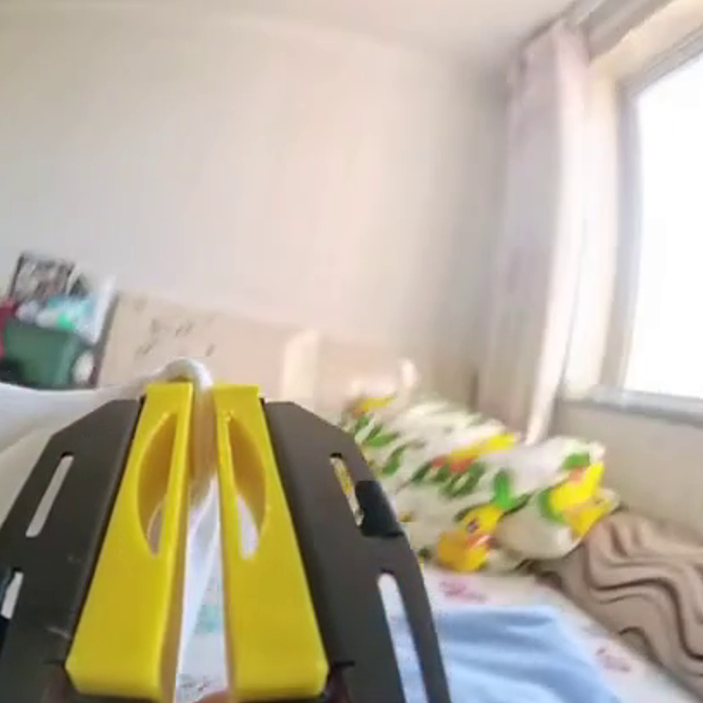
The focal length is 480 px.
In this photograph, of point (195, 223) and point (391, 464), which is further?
point (195, 223)

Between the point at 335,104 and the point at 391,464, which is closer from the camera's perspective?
the point at 391,464

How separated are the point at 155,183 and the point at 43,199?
739 millimetres

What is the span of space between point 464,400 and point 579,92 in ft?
6.134

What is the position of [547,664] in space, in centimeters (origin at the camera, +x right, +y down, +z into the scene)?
(25.9, 35.5, 50.0)

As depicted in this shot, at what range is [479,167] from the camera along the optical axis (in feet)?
10.441

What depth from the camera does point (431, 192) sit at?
3.103 metres

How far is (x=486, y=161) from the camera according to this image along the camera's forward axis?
10.480 ft

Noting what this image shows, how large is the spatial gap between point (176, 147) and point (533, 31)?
7.627 ft

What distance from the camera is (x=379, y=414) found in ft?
6.698

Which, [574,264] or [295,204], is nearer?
[574,264]

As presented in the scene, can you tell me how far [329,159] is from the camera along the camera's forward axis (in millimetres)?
2963

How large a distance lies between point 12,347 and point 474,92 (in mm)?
3382

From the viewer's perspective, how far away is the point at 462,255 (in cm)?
315.1

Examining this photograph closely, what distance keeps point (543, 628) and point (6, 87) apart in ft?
12.591

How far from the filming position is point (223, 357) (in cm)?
271.5

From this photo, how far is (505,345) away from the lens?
2587 millimetres

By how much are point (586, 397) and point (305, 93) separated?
2.388m

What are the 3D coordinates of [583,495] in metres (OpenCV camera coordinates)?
(0.727, 0.410, 1.403)

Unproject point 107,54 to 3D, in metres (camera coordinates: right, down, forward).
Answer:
(-1.477, -2.051, 2.642)

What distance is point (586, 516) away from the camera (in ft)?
4.555
